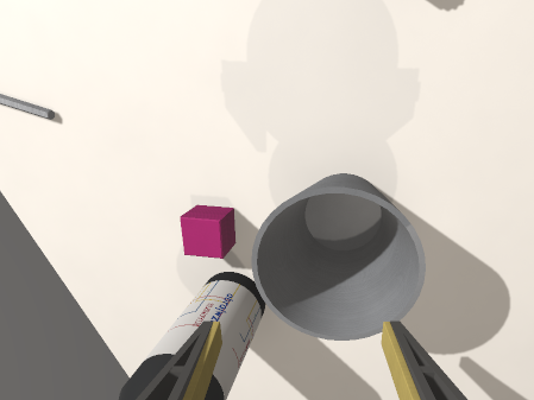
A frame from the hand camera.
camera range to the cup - 10.0 inches
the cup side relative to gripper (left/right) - right
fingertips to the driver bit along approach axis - 6.8 inches
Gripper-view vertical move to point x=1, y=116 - up
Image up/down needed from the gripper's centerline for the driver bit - up
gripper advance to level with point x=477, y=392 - 5.1 inches
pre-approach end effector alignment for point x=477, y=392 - 6.1 inches right and 6.4 inches down
